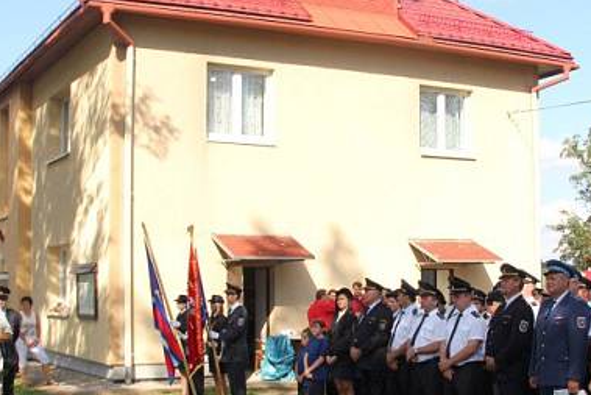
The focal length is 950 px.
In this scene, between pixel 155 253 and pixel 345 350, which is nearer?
pixel 345 350

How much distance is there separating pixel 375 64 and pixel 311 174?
2.65 metres

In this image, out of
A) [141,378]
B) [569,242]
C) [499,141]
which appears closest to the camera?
[141,378]

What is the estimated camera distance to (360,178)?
18.7 meters

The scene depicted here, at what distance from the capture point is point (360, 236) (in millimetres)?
18526

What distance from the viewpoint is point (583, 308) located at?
8.93 m

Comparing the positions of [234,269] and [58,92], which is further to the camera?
[58,92]

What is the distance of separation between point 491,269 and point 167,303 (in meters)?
7.32

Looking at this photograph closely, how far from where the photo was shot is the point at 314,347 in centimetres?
1290

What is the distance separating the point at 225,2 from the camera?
58.4ft

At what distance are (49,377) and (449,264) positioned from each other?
26.6 feet

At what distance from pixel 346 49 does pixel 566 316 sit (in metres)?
10.8

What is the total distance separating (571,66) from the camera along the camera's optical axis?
20.4m

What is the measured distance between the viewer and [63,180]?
790 inches

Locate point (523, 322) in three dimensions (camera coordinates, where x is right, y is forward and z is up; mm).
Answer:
(2332, 9582, -1274)

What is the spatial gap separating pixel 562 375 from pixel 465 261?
31.8ft

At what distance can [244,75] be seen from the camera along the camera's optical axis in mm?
18227

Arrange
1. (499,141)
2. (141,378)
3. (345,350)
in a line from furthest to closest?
(499,141) → (141,378) → (345,350)

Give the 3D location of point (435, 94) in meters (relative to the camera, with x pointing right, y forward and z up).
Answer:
(2.92, 19.83, 2.13)

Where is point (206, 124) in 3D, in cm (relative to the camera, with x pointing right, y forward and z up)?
(-160, 1759, 132)

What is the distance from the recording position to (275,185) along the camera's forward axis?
17967mm

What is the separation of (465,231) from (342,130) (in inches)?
132

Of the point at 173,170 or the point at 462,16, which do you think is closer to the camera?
the point at 173,170
